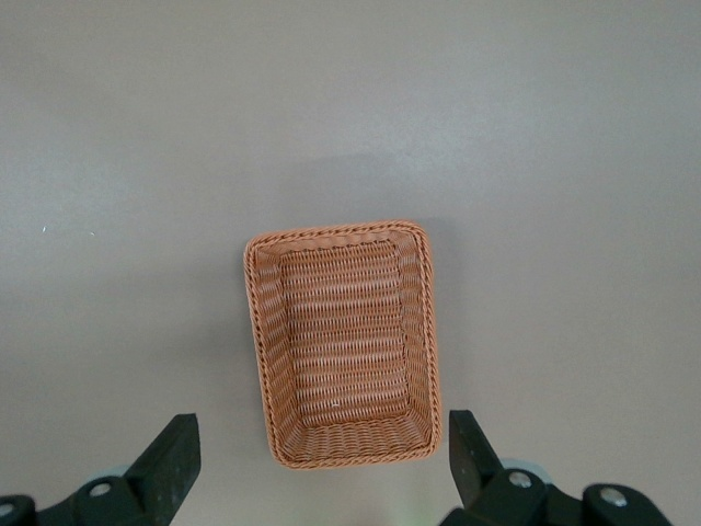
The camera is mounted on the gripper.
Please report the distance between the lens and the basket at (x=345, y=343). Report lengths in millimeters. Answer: About 620 mm.
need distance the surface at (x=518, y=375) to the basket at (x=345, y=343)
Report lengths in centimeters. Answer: About 26.3 cm, straight-line.
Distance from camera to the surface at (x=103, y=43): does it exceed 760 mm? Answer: Nope
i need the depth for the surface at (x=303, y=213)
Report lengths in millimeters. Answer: About 595 mm.
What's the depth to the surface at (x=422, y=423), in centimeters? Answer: Roughly 60.5 cm from the viewpoint.
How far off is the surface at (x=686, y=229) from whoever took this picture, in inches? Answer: Looks like 23.2 in.
